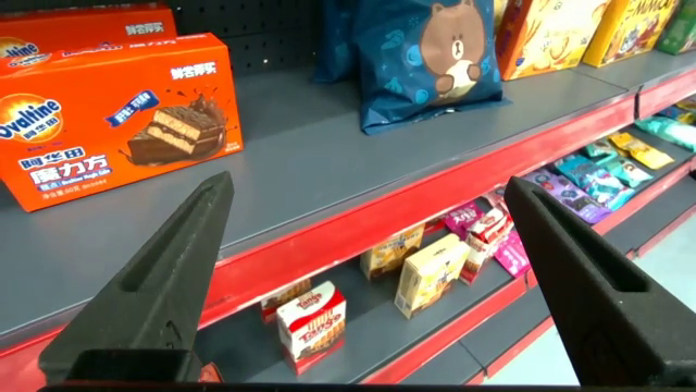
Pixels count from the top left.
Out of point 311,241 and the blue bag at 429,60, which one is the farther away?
blue bag at 429,60
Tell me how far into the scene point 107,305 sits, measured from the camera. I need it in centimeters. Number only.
7.2
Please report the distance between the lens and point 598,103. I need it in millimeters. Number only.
475
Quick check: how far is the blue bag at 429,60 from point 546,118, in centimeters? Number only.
16.9
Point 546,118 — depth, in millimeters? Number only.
434
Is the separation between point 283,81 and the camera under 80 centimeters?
yes
